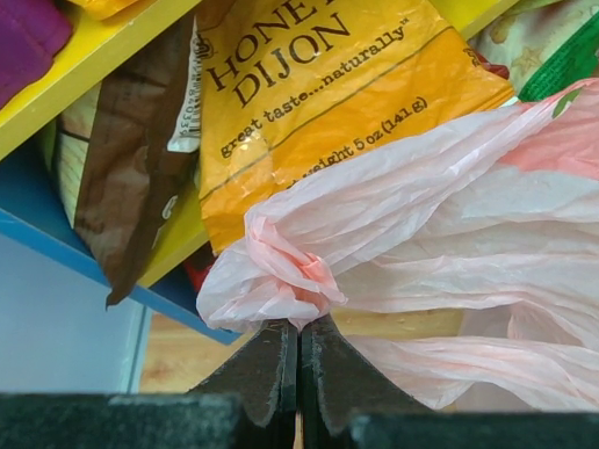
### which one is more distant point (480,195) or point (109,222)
point (109,222)

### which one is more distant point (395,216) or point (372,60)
point (372,60)

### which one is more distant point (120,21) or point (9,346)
point (9,346)

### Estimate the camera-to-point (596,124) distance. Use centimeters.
11.9 centimeters

